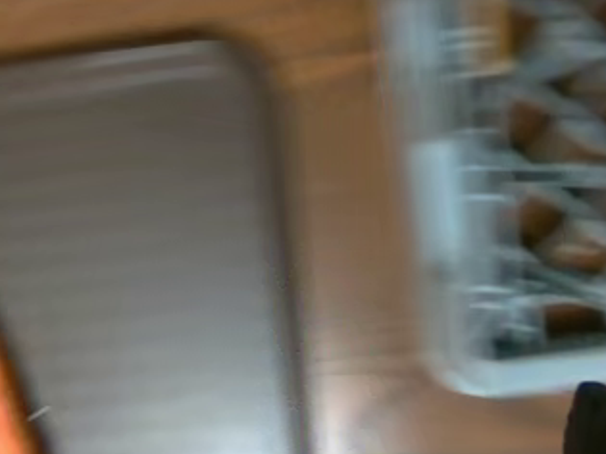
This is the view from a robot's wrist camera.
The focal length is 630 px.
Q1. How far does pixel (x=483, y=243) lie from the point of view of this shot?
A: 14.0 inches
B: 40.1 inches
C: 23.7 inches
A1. A: 14.0 inches

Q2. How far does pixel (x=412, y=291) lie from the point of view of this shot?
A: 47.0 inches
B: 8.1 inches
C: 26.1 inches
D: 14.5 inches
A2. D: 14.5 inches

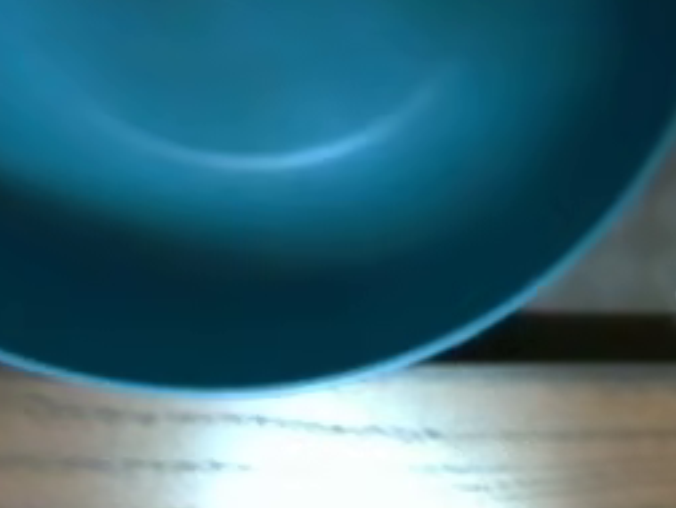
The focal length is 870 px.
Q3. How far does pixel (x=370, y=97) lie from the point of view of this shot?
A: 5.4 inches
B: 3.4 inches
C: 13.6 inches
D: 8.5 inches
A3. D: 8.5 inches

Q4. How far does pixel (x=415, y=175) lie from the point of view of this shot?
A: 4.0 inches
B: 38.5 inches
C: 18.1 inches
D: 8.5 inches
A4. D: 8.5 inches

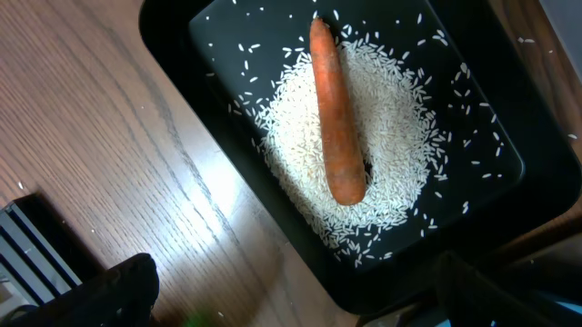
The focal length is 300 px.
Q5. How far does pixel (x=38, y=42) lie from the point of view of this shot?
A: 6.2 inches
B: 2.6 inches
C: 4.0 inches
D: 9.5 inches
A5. D: 9.5 inches

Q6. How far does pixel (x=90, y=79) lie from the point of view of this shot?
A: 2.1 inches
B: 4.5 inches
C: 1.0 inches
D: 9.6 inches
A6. D: 9.6 inches

